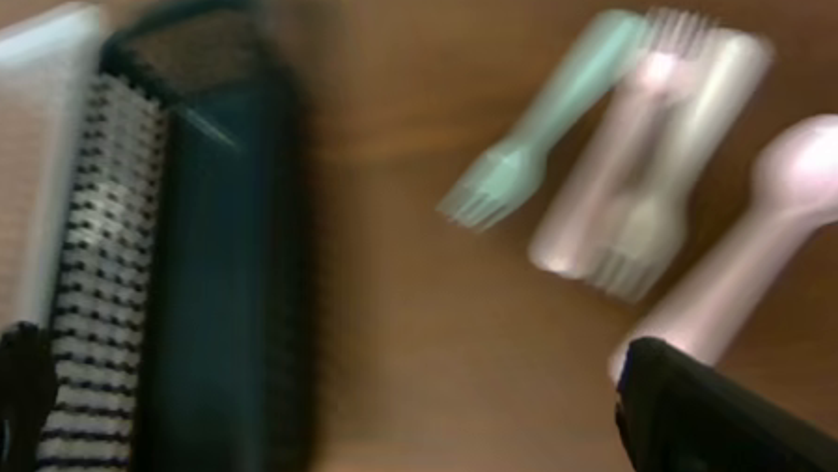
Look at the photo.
how far forward must the claw go to be level with the white spoon at (825, 174)
Answer:
17.7 cm
Tell me whether the jaws would still fall short of the pale green utensil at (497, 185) once pushed 38 cm along their axis. (yes/no)
Answer:
no
The white fork at (642, 230) sits on which side of the fingers, left or right?
Answer:
right
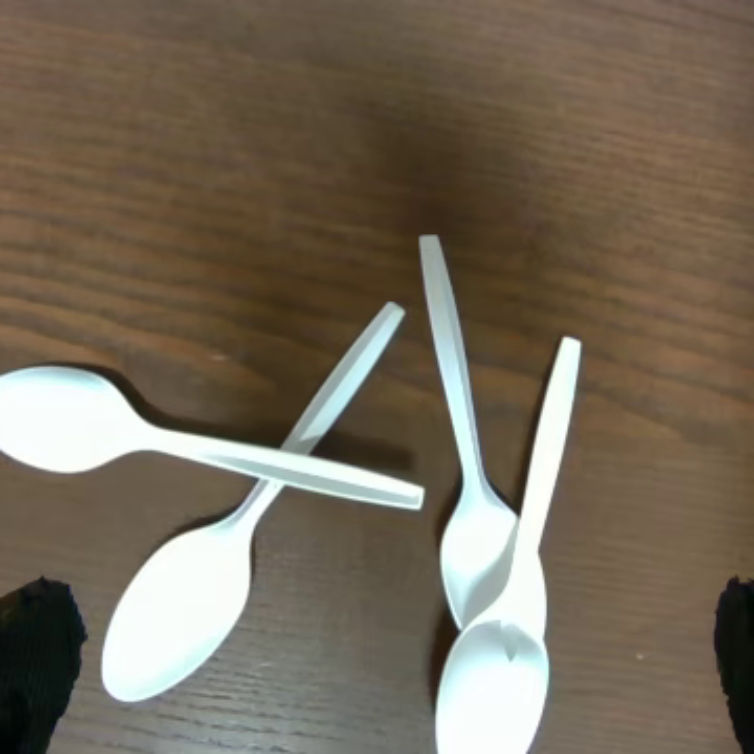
how far forward must the claw go to be level with the white spoon at (183, 600)
Answer:
10.4 cm
The white spoon at (183, 600) sits on which side of the fingers, left or right?
Answer:
left
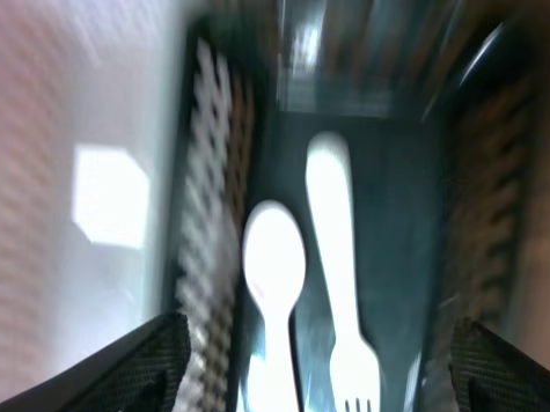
how far forward must the claw go to be level with the white spoon at (272, 241)
Answer:
12.8 cm
The white fork sits on which side of the fingers, left or right?
Answer:
right
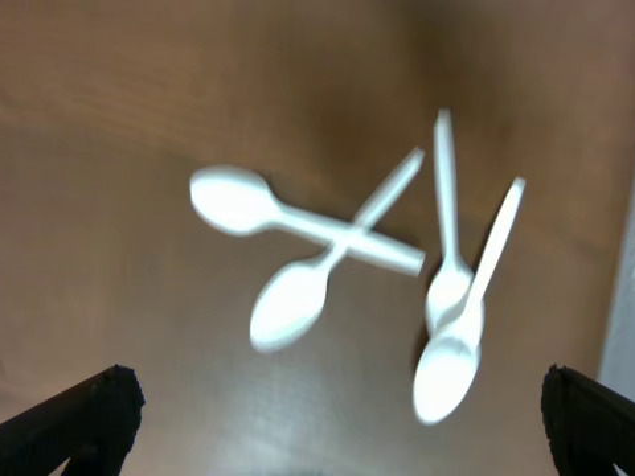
how far forward must the claw go to be level with the white spoon at (290, 302)
Answer:
16.8 cm
The white spoon at (290, 302) sits on which side of the fingers, left or right?
Answer:
left
